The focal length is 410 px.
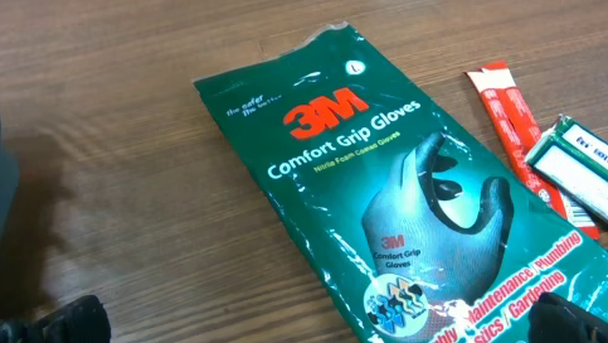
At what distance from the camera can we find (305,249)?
8.70 inches

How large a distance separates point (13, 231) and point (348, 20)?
0.991ft

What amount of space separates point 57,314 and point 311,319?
0.483 feet

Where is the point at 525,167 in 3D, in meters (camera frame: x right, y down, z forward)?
(0.139, -0.003, 0.248)

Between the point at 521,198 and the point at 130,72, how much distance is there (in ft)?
1.008

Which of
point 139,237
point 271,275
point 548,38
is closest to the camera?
point 271,275

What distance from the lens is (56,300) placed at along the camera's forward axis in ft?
0.743

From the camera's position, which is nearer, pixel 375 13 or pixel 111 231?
pixel 111 231

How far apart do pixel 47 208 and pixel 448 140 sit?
25.9cm

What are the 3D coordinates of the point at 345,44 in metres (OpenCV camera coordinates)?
(0.033, -0.100, 0.322)

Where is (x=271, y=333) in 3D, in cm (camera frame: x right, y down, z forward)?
(-1.6, 8.2, 20.8)

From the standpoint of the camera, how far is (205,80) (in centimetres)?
30.7

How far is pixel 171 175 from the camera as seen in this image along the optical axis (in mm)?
274

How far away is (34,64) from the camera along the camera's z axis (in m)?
0.358

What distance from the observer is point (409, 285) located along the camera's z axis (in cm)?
20.2

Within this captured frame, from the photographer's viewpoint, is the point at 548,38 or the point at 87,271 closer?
the point at 87,271

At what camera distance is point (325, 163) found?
253mm

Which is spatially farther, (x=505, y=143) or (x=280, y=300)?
(x=505, y=143)

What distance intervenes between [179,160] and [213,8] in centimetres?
18.9

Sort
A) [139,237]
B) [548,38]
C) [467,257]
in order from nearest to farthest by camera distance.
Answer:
[467,257], [139,237], [548,38]

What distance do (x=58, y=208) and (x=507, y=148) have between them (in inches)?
11.48

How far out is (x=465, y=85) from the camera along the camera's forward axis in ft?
1.016

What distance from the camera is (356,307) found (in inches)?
7.83
